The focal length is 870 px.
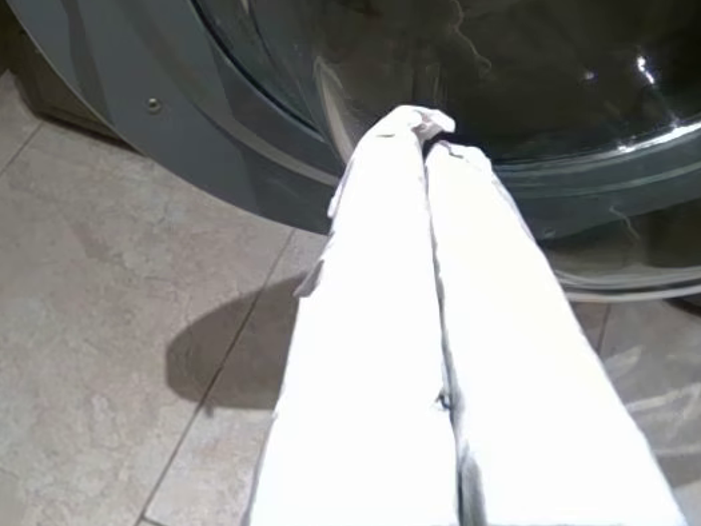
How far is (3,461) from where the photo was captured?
0.816m

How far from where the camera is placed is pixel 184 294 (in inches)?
36.31

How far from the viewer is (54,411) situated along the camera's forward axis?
846 millimetres

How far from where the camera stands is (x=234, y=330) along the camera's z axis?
0.898 metres

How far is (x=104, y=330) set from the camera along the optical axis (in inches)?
35.28

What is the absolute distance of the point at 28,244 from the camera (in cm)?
95.7

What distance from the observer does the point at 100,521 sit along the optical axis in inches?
31.02

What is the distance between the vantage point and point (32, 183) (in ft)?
3.305

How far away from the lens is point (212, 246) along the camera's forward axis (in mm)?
959

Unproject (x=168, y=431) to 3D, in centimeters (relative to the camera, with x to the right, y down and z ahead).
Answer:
(-17.3, 15.8, 83.5)
